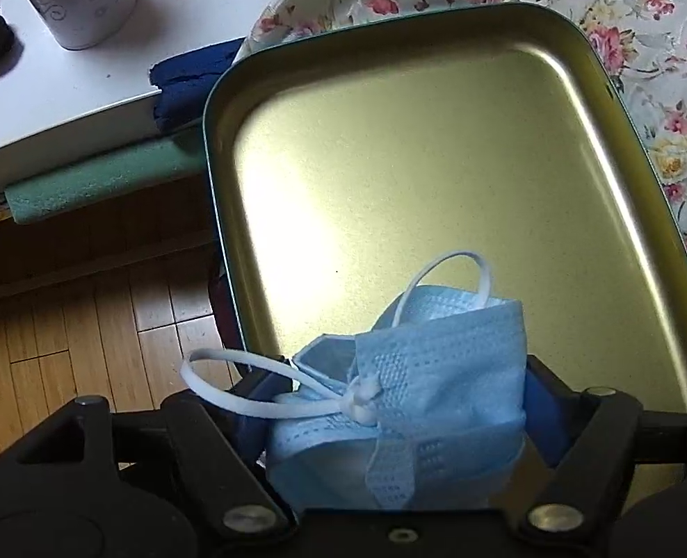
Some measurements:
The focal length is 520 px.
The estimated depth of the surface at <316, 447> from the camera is 11.2 cm.
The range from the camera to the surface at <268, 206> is 24.6 cm.
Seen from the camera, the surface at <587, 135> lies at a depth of 24.4 cm.
